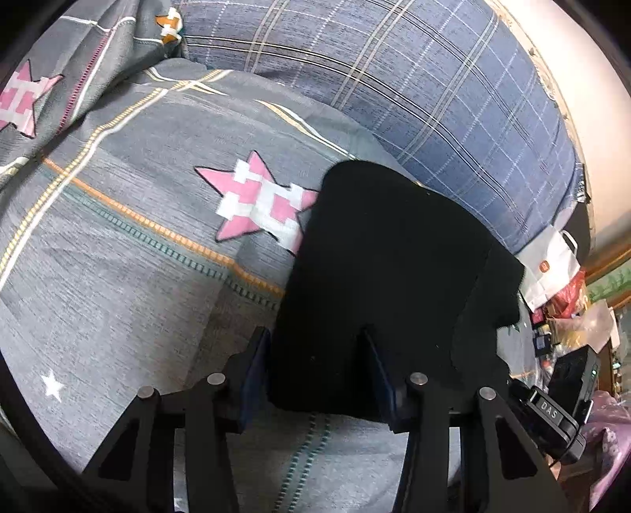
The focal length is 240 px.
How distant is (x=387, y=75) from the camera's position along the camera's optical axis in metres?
0.276

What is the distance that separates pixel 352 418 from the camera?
13.2 centimetres

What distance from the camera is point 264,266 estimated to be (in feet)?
0.470

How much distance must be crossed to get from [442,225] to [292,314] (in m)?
0.110

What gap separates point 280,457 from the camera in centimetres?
10.4

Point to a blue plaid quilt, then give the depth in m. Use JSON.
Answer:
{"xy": [414, 79], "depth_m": 0.277}

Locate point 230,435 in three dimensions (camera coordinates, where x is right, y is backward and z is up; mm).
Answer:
(-43, -97, -83)

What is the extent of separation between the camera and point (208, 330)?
0.113 metres

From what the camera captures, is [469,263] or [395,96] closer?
[469,263]

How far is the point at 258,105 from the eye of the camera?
0.722 feet

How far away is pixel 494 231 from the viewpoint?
494 mm

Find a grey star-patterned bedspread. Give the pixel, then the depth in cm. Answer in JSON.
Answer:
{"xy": [118, 256], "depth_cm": 10.2}

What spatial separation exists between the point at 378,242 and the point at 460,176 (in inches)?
16.20

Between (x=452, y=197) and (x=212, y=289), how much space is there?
0.508m

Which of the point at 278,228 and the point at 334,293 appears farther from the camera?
the point at 278,228

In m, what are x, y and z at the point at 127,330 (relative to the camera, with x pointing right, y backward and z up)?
(-0.094, -0.092, -0.030)

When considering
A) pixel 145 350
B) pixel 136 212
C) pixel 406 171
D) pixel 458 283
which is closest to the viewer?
pixel 145 350

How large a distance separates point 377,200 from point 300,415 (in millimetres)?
135

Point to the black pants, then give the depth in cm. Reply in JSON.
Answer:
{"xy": [386, 276], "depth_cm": 13.0}

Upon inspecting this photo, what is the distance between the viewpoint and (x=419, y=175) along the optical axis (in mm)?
417
